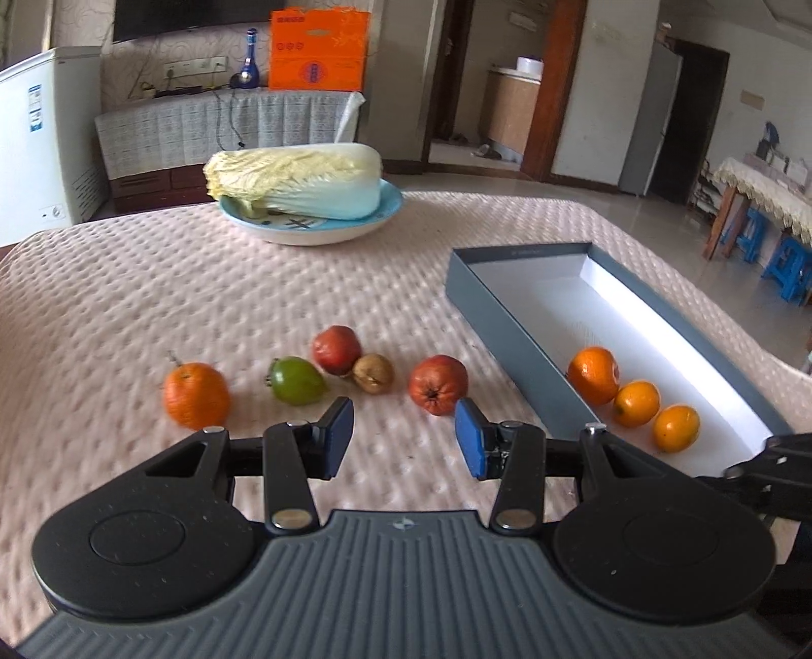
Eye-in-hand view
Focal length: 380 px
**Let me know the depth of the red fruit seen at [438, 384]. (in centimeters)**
20.4 centimeters

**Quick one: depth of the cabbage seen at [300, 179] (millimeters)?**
352 millimeters

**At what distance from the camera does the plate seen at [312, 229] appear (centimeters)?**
31.9 centimeters

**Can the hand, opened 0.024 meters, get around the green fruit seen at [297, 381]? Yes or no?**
no

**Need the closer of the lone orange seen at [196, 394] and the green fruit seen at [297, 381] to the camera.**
the lone orange

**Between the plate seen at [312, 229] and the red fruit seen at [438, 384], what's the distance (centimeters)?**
18.9 centimeters

